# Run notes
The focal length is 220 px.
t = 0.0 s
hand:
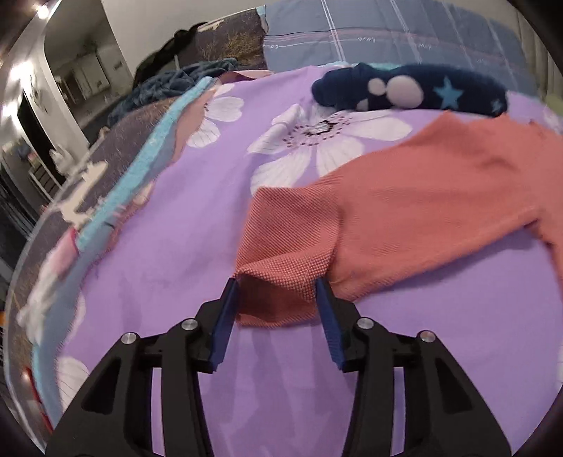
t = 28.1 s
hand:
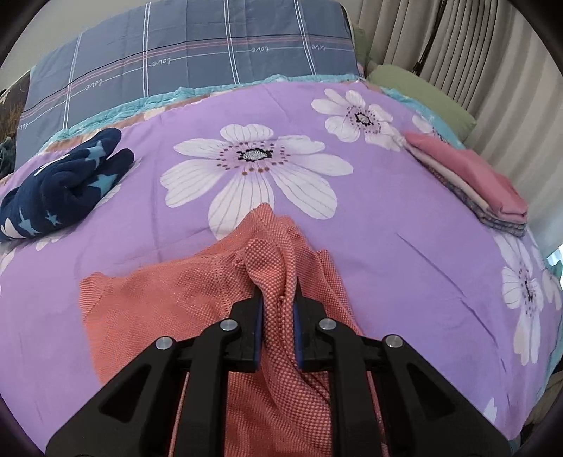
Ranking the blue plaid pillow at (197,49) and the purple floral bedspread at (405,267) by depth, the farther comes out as the blue plaid pillow.
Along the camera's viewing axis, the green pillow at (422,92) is 24 inches out.
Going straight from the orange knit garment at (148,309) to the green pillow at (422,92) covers 41 inches.
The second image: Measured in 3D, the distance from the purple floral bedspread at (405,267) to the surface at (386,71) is 42 inches.
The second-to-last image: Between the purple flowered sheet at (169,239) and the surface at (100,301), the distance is 4 inches.
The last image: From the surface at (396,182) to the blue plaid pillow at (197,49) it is 30 inches.
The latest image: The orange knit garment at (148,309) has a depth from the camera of 5 inches.
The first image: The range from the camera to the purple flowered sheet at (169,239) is 8 inches.
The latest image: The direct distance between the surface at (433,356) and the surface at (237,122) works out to 17 inches.
